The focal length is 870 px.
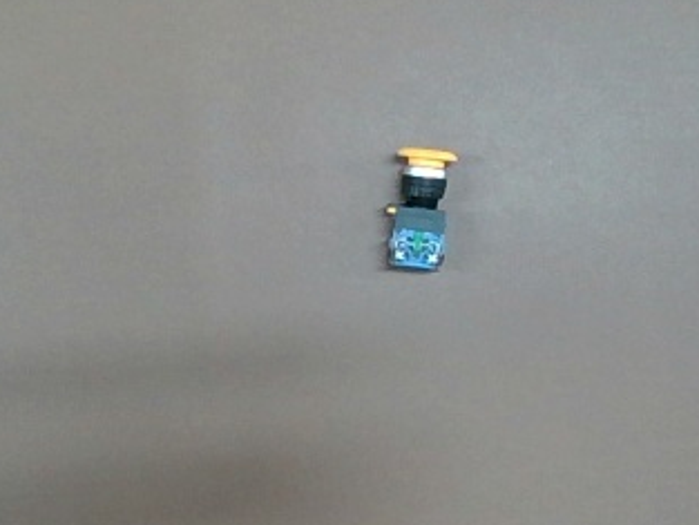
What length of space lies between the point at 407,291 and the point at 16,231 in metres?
0.271

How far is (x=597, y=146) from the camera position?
1.917 ft

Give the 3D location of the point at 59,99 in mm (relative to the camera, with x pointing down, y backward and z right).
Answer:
(-109, -592, -196)

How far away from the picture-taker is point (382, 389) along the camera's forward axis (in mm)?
594

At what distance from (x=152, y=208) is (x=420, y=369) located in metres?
0.213

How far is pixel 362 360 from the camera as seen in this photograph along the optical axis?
0.593m

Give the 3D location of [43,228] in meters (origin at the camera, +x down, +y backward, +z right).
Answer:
(-0.022, -0.595, -0.210)

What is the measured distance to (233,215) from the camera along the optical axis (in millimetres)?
592

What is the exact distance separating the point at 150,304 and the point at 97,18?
19.4 cm

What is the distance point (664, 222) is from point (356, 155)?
21.2cm

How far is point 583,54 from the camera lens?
1.910 feet

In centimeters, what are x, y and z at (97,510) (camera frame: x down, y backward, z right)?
(17.6, -60.1, -17.9)

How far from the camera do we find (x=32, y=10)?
1.936 feet

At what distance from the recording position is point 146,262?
594mm

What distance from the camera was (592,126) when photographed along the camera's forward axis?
0.584 metres

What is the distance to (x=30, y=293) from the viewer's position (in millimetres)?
597

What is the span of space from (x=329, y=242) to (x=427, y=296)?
0.250 feet

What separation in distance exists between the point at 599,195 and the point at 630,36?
0.105 m
